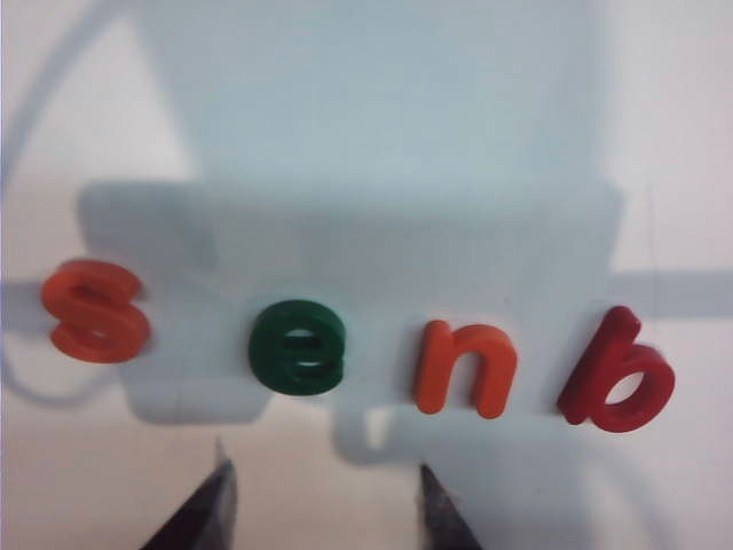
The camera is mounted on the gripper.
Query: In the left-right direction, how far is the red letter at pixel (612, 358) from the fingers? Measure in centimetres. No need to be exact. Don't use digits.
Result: Right by six centimetres
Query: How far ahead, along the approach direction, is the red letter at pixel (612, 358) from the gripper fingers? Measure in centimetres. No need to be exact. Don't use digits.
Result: Three centimetres
